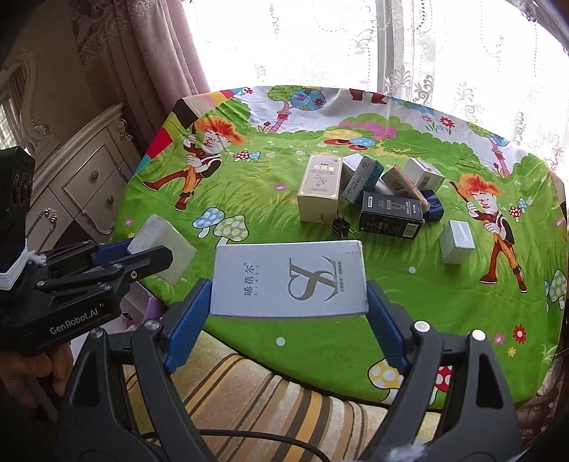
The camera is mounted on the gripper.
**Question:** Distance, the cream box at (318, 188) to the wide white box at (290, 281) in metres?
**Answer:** 0.188 meters

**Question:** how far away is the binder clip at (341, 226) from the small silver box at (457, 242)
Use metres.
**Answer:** 0.155 meters

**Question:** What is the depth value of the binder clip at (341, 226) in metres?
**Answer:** 0.271 meters

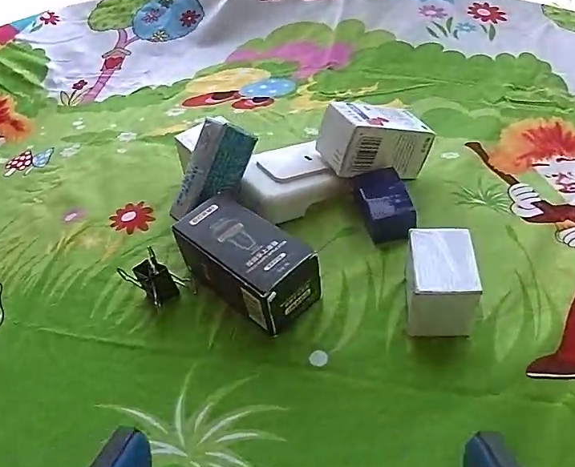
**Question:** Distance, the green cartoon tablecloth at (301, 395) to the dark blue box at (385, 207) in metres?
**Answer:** 0.128 meters

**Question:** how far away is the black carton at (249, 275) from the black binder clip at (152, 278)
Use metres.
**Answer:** 0.069 meters

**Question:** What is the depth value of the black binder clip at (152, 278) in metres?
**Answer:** 0.285 meters

